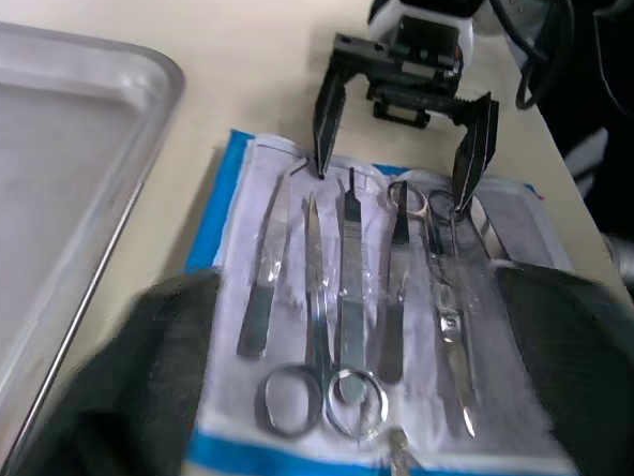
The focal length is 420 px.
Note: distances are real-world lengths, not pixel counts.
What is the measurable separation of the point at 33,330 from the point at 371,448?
134mm

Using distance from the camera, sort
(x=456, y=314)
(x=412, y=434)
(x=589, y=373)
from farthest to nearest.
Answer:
1. (x=456, y=314)
2. (x=412, y=434)
3. (x=589, y=373)

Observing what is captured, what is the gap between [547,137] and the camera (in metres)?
0.282

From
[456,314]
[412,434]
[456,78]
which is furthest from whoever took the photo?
[456,78]

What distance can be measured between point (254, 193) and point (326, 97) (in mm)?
73

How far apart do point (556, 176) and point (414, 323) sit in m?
0.152

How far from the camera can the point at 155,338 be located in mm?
66

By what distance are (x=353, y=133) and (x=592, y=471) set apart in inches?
8.76

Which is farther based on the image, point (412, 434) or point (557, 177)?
point (557, 177)

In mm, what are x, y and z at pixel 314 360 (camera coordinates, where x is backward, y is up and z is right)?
(-160, -46, -1)

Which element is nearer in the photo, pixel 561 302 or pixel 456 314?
pixel 561 302

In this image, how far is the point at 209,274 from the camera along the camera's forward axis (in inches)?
3.68

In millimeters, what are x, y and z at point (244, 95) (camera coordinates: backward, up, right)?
(-272, 92, -47)

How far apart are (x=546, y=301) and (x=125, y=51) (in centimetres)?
26.5

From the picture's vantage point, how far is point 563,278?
8.0 centimetres

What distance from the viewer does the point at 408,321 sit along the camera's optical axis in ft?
0.585

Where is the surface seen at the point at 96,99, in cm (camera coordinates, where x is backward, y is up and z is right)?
(-25.2, 8.4, -13.3)

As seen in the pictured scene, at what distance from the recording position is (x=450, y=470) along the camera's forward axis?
0.142 m

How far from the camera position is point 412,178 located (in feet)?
0.780

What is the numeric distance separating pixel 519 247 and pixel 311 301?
115 millimetres

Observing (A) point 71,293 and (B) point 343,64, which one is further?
(B) point 343,64

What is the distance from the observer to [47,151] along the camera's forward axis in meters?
0.222

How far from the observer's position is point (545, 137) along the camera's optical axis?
0.282 metres
